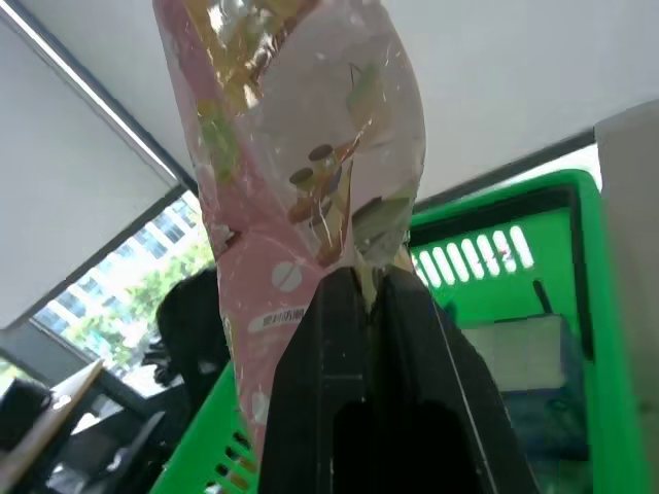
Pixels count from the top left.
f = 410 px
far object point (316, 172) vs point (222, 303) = point (222, 303)
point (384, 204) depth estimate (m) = 0.09
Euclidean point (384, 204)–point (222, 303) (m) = 0.08
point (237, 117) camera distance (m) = 0.12
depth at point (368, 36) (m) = 0.10
